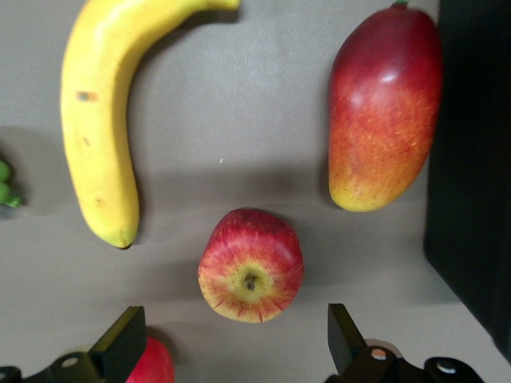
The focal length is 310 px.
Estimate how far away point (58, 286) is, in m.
0.25
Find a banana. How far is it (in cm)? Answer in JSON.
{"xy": [114, 31], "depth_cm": 17.5}
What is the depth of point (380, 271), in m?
0.25
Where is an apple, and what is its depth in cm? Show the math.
Pixel: (251, 266)
Endpoints: (232, 318), (273, 215)
Size in pixels = sqrt((273 - 232)**2 + (318 - 215)**2) = 111 px
True size ~ 7.1 cm
Depth = focal length * true size / size in pixels = 310 * 7.1 / 111 = 19.8 cm
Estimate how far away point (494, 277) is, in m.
0.16
